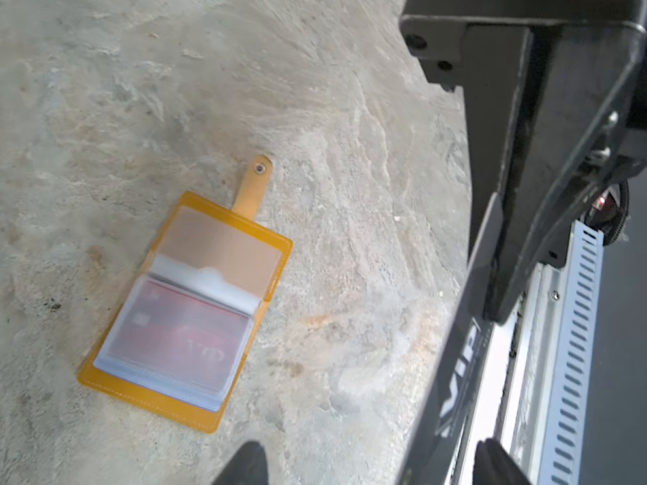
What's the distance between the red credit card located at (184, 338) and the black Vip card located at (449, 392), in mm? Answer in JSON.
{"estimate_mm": 273}
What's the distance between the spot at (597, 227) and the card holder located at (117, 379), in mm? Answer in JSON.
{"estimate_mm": 509}
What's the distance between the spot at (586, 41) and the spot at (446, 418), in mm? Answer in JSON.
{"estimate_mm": 104}
